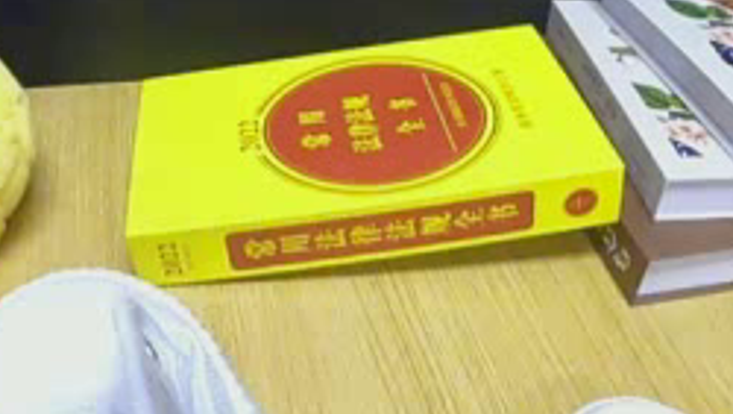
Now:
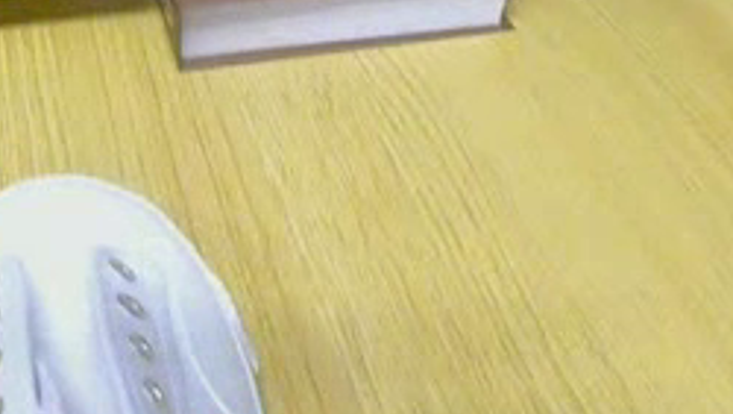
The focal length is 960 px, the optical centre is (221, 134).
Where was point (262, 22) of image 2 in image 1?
[692, 267]
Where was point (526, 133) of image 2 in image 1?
out of view
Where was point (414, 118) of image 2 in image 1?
out of view
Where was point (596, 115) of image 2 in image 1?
out of view
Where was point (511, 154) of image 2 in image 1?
out of view
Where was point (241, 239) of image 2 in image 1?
out of view
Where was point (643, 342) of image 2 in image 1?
out of view
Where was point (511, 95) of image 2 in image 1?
out of view
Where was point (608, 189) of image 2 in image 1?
out of view
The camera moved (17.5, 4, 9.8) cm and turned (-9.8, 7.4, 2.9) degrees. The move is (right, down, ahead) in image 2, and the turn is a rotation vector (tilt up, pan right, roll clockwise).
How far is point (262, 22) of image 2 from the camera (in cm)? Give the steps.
Match in image 1: (692, 267)
Lens distortion: too large to triangulate
Estimated depth: about 40.5 cm
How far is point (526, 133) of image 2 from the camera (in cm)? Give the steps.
Match in image 1: out of view, so can't triangulate
Estimated depth: about 37.6 cm
